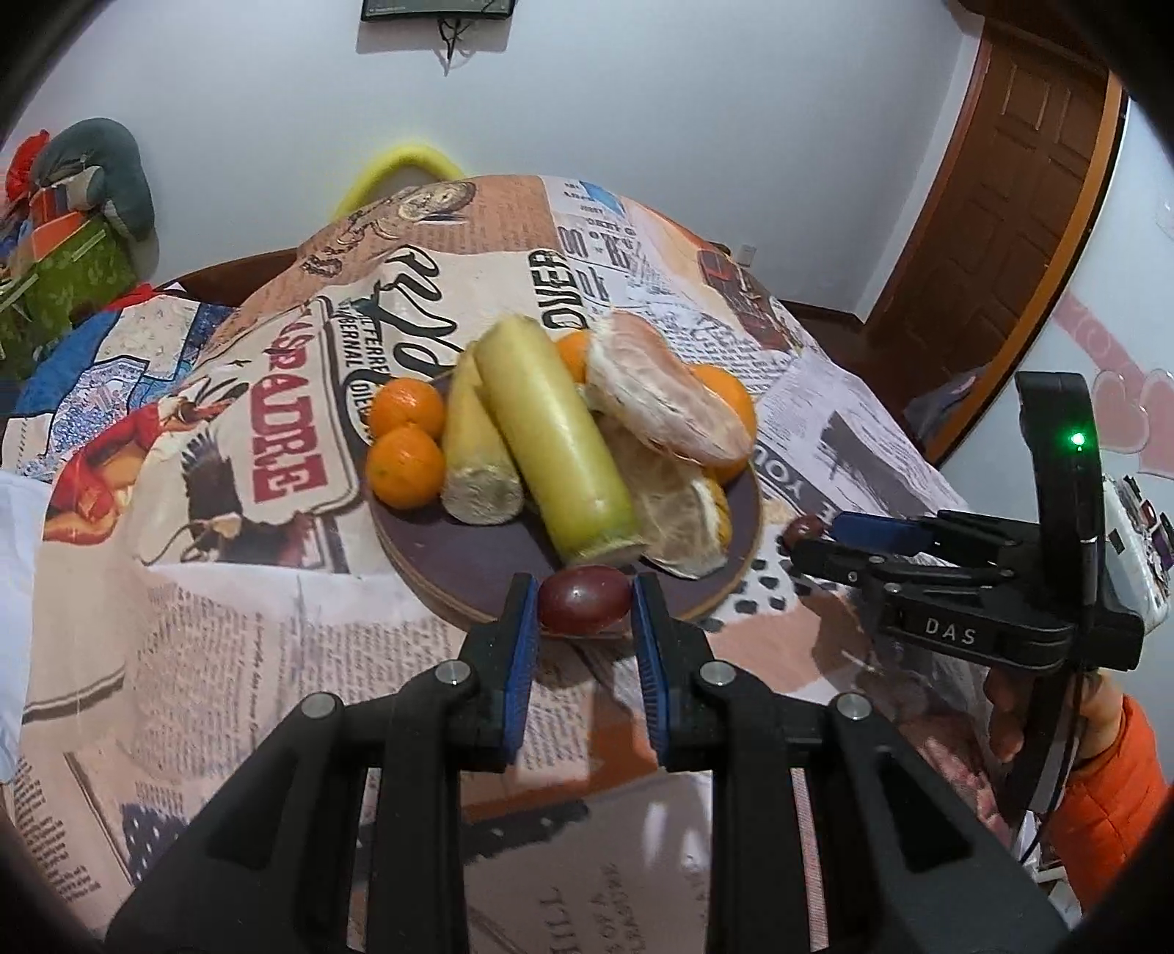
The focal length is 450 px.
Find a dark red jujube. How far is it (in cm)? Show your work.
Position in the image: (585, 599)
Endpoints: (585, 566), (585, 636)
Span in the image = 636 − 566 = 70 px
Real span ≈ 1.9 cm
Depth = focal length × real span ÷ span in the image = 450 × 1.9 ÷ 70 = 12.2 cm
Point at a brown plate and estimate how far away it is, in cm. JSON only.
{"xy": [470, 566], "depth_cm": 17.8}
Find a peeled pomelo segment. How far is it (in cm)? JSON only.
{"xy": [665, 412], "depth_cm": 16.3}
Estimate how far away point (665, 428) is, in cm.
16.4
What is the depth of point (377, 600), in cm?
16.4
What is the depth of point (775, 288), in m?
1.792
